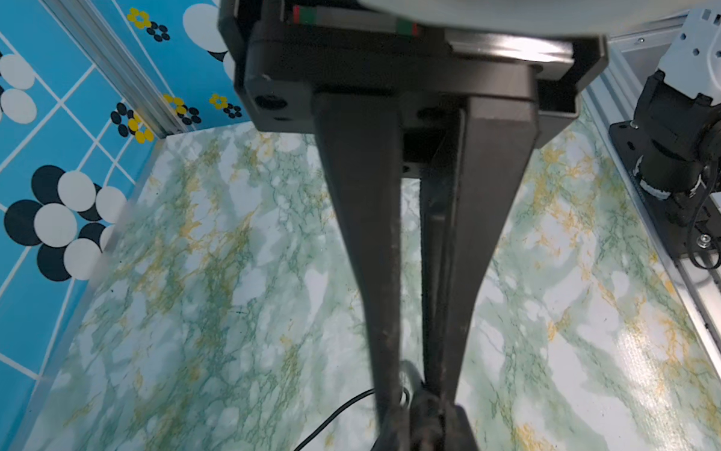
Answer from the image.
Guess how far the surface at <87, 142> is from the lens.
0.663m
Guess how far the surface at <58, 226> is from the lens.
0.607m
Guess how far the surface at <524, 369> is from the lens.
0.386m
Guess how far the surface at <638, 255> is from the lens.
0.408m
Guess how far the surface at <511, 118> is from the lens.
0.097m
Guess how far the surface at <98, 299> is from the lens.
0.592m
